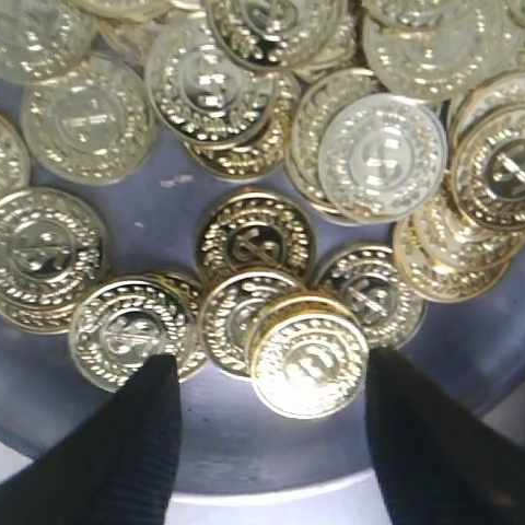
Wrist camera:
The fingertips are 3.0 centimeters off the table.
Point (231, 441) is 0.0 centimeters above the table.
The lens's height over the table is 14.0 centimeters.
